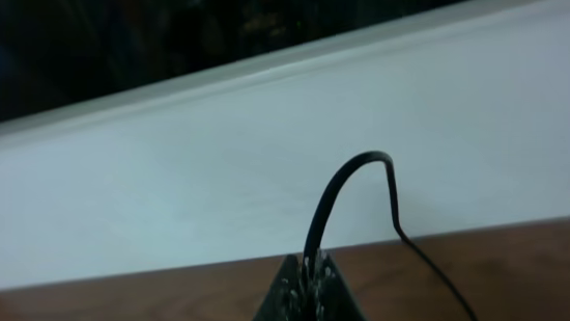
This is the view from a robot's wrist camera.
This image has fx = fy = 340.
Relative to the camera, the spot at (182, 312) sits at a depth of 64.5 centimeters.
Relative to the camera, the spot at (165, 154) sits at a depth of 56.8 centimeters.
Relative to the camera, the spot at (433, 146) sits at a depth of 50.8 centimeters.
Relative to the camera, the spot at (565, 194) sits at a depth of 52.6 centimeters.
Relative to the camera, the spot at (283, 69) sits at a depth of 46.5 centimeters.
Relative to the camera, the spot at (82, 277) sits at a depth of 78.3 centimeters.
